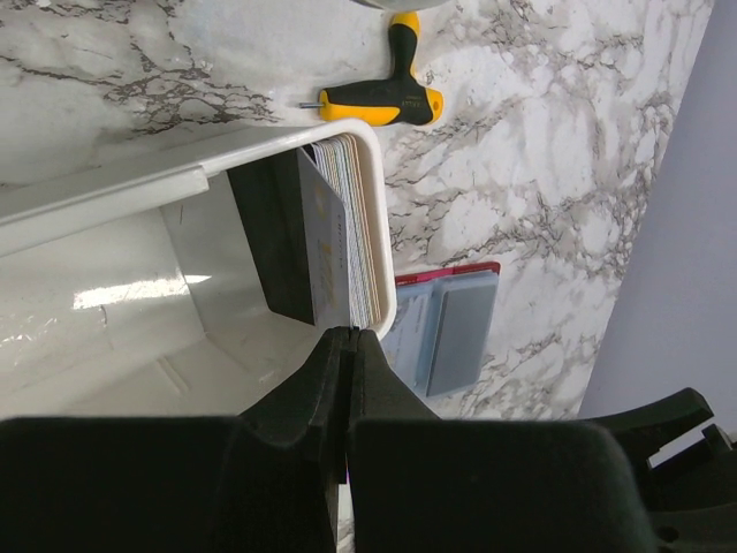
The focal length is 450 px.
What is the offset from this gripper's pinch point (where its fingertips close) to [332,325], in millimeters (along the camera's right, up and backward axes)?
(-11, 0, -52)

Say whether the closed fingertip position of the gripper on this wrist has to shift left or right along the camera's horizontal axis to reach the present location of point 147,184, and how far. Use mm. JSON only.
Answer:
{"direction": "left", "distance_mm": 52}

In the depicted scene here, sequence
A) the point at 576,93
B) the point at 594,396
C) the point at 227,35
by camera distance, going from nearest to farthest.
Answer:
the point at 227,35
the point at 576,93
the point at 594,396

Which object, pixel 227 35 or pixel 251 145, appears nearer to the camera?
pixel 251 145

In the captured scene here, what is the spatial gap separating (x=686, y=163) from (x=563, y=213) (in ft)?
0.874

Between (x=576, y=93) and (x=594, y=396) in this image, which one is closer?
(x=576, y=93)

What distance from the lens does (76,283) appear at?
16.9 centimetres

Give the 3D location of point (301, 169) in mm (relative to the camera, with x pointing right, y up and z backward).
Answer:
(-26, 42, -167)

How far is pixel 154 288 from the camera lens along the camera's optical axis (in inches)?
7.51

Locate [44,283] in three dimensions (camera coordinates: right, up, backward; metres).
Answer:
(-0.119, -0.001, -0.162)

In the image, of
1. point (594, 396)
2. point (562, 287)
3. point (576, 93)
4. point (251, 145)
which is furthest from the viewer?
point (594, 396)

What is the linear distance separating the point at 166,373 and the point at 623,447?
263 mm

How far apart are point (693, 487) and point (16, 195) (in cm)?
33.3

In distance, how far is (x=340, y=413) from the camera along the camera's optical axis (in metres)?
0.083

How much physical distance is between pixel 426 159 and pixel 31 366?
22.3 cm

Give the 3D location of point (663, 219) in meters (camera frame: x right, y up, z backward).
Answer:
(0.381, 0.082, -0.584)

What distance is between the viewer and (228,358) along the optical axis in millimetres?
196

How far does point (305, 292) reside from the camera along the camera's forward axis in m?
0.204

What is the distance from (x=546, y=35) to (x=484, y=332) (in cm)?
22.2

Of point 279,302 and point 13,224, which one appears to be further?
point 279,302

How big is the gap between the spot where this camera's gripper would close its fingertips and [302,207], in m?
0.061

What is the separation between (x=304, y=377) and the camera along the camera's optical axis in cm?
10.0

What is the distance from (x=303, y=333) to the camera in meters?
0.207

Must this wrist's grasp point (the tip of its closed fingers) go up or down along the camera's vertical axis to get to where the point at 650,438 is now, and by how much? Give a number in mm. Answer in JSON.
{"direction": "down", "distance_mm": 74}

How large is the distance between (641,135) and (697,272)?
0.651 ft

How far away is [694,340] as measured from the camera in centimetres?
57.3

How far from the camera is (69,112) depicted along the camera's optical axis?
153 millimetres
